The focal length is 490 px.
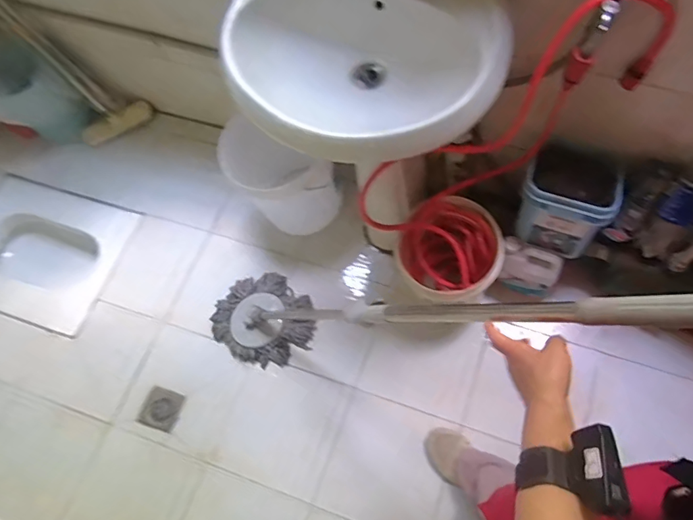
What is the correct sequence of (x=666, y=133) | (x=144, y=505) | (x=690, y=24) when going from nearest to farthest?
(x=690, y=24) → (x=666, y=133) → (x=144, y=505)

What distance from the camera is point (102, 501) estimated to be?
130.7 centimetres

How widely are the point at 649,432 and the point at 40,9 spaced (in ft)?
6.318

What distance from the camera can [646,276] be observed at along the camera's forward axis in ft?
3.615

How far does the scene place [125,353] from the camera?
1.433 m

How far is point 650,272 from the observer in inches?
42.92

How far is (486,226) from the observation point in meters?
1.160

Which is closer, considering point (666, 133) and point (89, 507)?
point (666, 133)

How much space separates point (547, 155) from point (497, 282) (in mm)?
358

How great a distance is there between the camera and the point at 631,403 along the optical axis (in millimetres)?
1114

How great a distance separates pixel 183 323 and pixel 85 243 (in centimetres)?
46.2

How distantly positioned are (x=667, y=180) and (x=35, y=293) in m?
1.713

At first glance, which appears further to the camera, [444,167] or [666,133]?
[444,167]

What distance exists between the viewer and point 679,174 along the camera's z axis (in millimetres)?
956

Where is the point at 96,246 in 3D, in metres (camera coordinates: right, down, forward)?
(-0.751, -0.042, 1.629)

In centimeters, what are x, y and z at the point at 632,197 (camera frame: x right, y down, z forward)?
(63.9, -14.1, 102.3)

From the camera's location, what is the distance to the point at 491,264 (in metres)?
1.167

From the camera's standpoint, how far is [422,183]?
1171 millimetres

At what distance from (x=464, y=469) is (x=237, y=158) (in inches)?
36.21

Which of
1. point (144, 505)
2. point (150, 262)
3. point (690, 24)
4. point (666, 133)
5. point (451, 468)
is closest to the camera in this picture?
point (690, 24)

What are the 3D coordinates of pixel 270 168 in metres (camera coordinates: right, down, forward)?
(-0.180, -0.228, 1.261)

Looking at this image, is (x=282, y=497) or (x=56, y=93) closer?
(x=282, y=497)

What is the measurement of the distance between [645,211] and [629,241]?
0.286 feet
